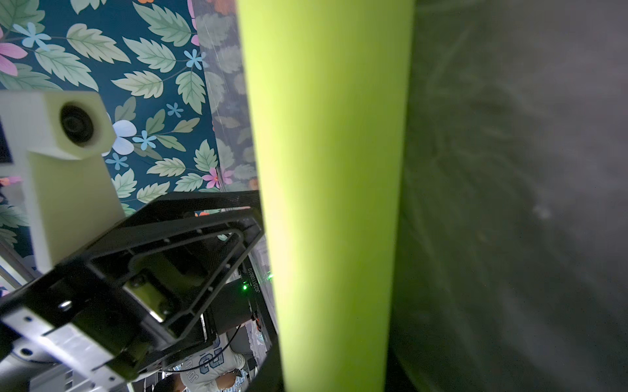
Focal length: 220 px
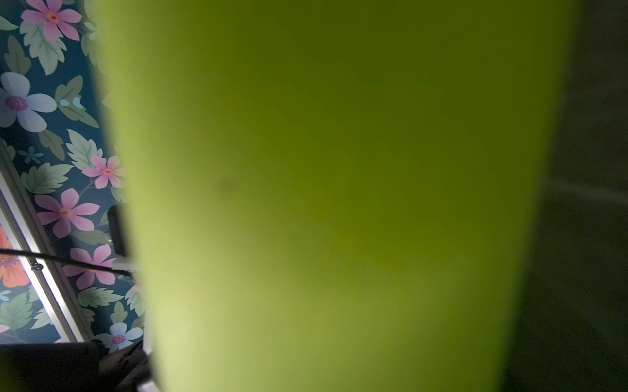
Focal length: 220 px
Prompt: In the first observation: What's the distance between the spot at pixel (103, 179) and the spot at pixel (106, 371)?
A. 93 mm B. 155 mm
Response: A. 93 mm

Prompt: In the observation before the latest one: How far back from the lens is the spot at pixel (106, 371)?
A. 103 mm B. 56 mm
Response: A. 103 mm

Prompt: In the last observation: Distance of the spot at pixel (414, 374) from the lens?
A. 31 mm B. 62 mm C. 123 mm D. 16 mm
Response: B. 62 mm

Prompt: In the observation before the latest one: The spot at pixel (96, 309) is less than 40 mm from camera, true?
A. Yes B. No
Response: B. No

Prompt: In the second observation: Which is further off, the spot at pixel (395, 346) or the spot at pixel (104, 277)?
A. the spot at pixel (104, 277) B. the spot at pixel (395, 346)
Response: A. the spot at pixel (104, 277)

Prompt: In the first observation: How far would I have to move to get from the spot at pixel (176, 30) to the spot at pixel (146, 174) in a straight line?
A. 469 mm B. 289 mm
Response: B. 289 mm

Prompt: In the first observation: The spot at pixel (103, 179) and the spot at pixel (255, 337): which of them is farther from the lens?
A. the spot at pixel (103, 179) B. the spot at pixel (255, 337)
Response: A. the spot at pixel (103, 179)

